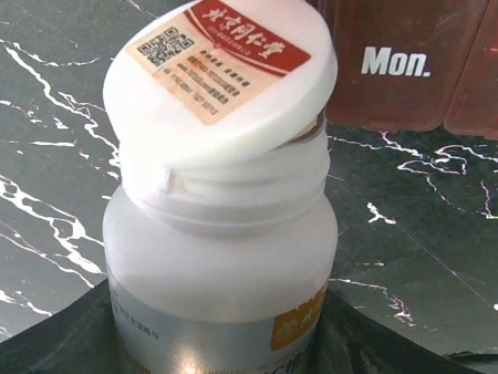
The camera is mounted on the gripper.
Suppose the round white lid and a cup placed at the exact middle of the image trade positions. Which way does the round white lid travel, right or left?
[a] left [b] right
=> [b] right
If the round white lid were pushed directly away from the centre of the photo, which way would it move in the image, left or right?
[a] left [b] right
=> [a] left
